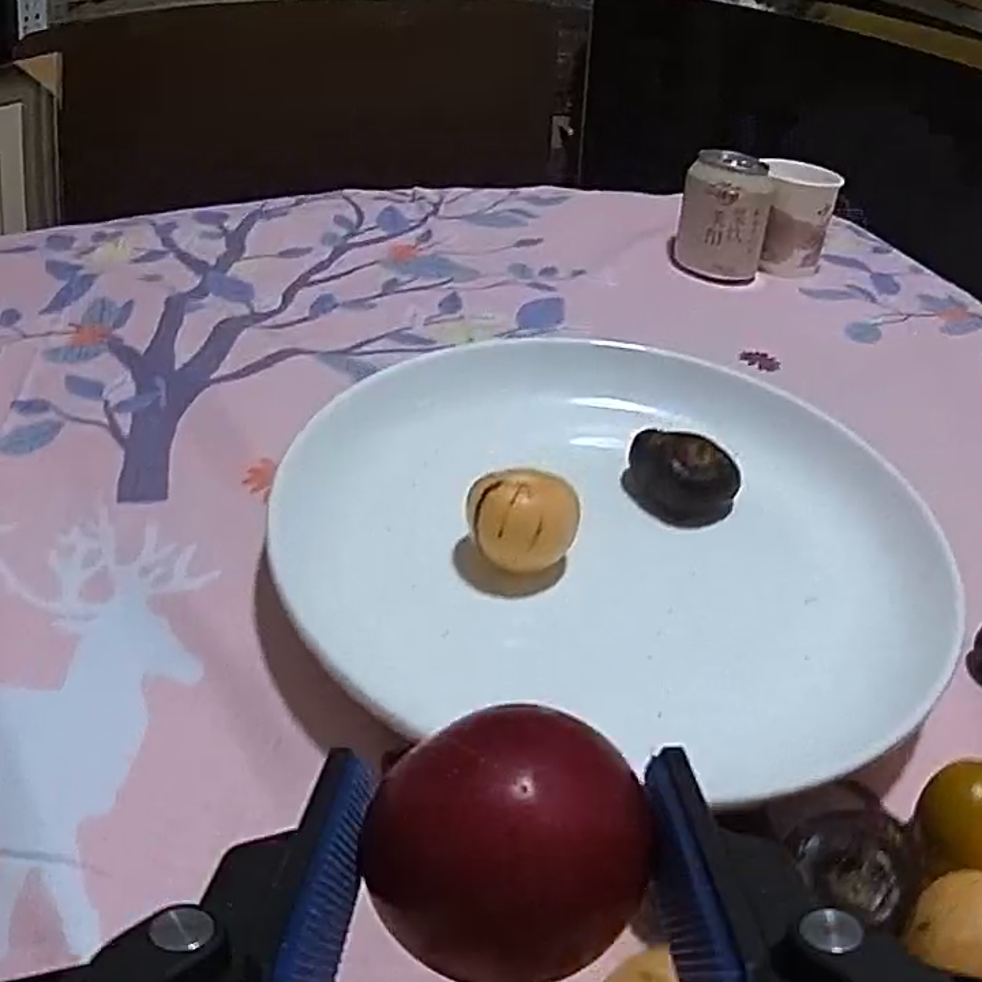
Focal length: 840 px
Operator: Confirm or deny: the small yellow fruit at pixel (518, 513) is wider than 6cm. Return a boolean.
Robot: false
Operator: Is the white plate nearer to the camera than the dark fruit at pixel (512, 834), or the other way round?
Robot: The dark fruit is nearer.
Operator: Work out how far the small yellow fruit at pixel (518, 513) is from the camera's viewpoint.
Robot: It's roughly 28.5cm from the lens.
